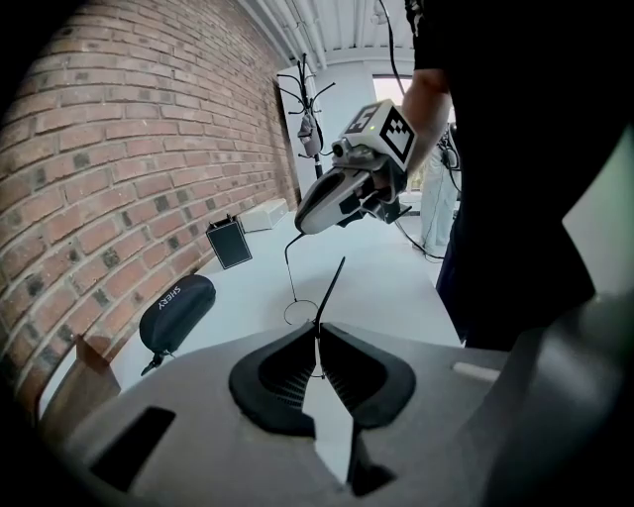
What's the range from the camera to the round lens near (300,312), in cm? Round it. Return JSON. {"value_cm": 23}
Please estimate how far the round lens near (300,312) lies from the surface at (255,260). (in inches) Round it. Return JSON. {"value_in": 9}
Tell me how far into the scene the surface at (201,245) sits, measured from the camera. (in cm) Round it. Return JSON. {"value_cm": 44}
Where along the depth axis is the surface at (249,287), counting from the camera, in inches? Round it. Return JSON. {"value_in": 12}
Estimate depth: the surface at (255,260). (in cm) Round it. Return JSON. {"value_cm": 40}
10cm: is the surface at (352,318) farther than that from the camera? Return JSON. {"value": true}
